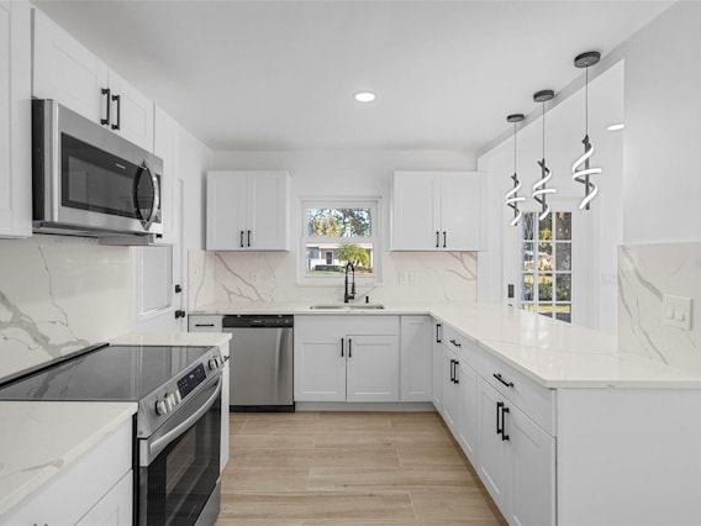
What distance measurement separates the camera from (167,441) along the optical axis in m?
1.51

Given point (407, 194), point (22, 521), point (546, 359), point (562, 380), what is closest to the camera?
point (22, 521)

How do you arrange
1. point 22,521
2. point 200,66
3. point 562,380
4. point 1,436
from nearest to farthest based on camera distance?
point 22,521 → point 1,436 → point 562,380 → point 200,66

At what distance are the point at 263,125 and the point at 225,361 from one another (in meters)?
1.94

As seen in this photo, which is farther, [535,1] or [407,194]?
[407,194]

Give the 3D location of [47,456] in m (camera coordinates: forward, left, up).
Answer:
(1.01, 0.70, -0.45)

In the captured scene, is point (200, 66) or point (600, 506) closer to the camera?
point (600, 506)

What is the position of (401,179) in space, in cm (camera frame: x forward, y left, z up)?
(405, -47, 76)

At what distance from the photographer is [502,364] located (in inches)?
84.3

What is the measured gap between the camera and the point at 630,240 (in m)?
2.09

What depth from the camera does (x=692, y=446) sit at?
1644 mm

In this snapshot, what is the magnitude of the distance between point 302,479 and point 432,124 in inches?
106

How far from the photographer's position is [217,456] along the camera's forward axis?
7.10 feet

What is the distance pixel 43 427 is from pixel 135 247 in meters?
1.76

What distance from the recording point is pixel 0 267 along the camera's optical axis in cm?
164

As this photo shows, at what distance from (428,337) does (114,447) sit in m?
2.85

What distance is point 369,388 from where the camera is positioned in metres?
3.79

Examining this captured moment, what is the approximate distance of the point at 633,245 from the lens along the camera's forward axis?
2060mm

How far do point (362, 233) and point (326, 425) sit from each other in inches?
73.9

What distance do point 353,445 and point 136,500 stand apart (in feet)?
6.52

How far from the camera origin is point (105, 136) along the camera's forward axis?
1.70 metres

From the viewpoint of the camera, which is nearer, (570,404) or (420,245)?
(570,404)

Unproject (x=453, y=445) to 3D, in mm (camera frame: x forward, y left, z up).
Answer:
(3157, -736, -1302)
